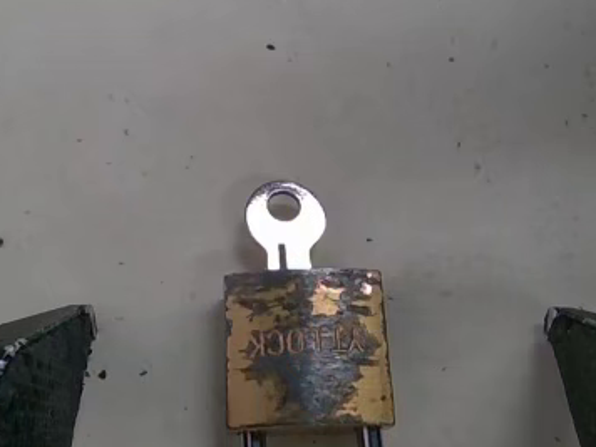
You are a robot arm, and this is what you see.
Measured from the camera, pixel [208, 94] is 0.12 m away.
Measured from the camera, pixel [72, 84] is 0.12 m away.
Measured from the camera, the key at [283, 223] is 0.11 m away.
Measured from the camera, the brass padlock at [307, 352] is 0.09 m away.
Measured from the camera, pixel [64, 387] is 0.09 m away.
